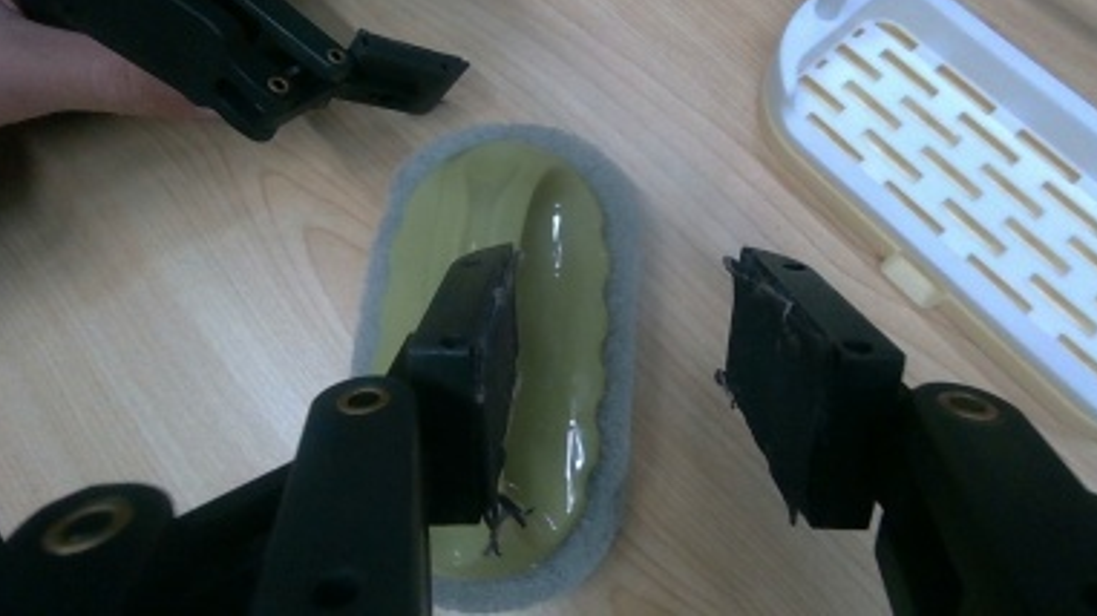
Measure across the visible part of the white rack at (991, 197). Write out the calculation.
Physical size ~ 7.8 cm
Edges: (918, 304), (1087, 101)
Apparent size = sqrt((1087 - 918)**2 + (304 - 101)**2) = 264 px
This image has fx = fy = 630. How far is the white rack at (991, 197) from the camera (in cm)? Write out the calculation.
Distance from the camera = focal length * physical size / apparent size = 630 * 7.8 / 264 = 18.6 cm
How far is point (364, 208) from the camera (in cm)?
21.1
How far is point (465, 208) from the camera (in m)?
0.151
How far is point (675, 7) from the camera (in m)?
0.228
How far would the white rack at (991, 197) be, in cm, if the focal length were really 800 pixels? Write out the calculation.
Distance from the camera = focal length * physical size / apparent size = 800 * 7.8 / 264 = 23.6 cm
